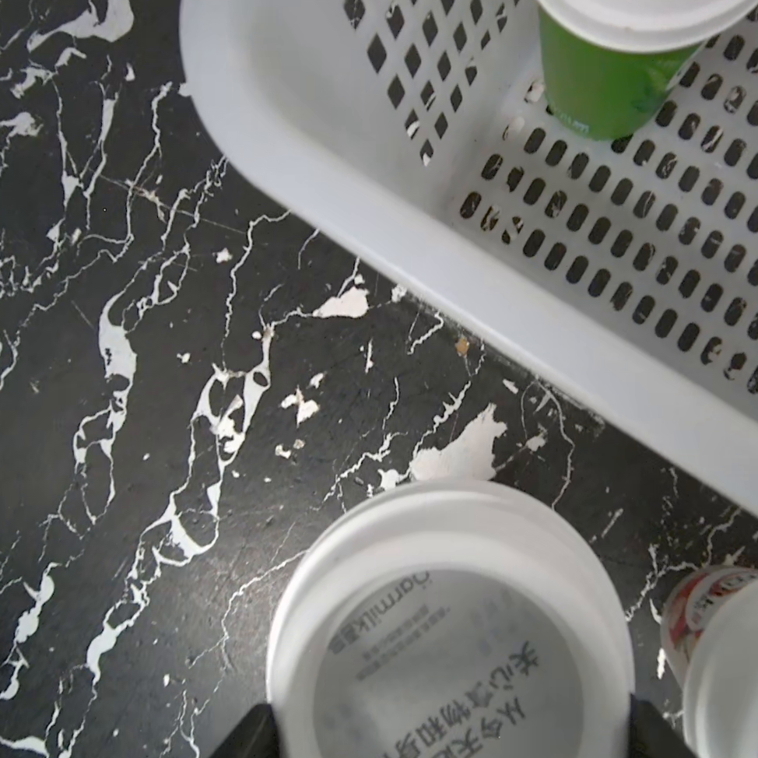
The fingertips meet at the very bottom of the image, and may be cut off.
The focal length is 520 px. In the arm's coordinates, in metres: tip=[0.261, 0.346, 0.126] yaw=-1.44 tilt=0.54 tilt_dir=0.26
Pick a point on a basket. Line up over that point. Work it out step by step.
Basket: at (738, 450)
Spot straight below the gripper: (476, 593)
Offset right in the picture ~ 0.052 m
Offset up in the picture ~ 0.048 m
Picture right, in the arm's axes = (cos(yaw), sin(yaw)) = (cos(-1.44), sin(-1.44)) = (0.130, -0.991)
Picture up, in the arm's axes = (-sin(yaw), cos(yaw)) = (0.991, 0.130)
Move = offset right * picture right + offset up * picture up = 0.052 * (0.130, -0.991) + 0.048 * (0.991, 0.130) = (0.054, -0.045) m
Target = tip + move = (0.261, 0.346) + (0.054, -0.045) = (0.315, 0.301) m
Distance to move = sqrt(0.054**2 + (-0.045)**2) = 0.070 m
Lined up already (within 0.02 m)? 0.070 >= 0.02, so no
